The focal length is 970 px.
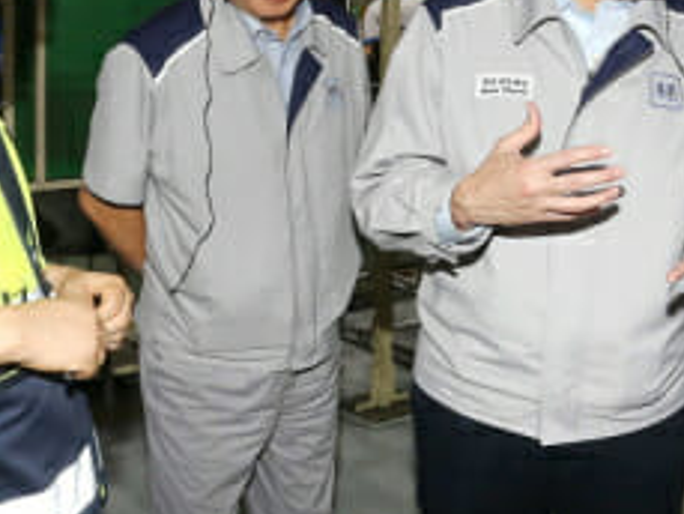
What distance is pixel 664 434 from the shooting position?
187 centimetres

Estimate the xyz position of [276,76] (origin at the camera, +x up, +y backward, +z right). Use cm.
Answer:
(46, -245, -16)

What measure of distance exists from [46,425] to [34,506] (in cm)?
10

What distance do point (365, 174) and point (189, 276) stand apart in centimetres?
62

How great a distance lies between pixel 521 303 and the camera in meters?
1.79

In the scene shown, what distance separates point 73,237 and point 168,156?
7.20ft

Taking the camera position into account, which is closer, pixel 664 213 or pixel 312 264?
pixel 664 213

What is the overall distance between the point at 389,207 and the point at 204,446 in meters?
0.89

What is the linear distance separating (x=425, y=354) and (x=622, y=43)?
0.73 meters

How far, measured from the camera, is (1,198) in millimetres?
1393

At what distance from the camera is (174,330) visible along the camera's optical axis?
2422mm

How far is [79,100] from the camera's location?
14.7 feet

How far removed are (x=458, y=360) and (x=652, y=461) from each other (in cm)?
42

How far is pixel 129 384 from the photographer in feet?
17.0

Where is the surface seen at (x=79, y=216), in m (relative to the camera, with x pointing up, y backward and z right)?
(0.20, -4.48, -1.12)

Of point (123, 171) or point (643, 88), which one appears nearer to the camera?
point (643, 88)

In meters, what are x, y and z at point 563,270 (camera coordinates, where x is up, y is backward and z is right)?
(-0.02, -1.76, 0.41)

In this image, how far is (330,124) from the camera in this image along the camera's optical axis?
2508 millimetres

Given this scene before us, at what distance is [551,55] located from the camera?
1799mm

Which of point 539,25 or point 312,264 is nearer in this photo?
point 539,25

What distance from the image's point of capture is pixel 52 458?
1.45 meters
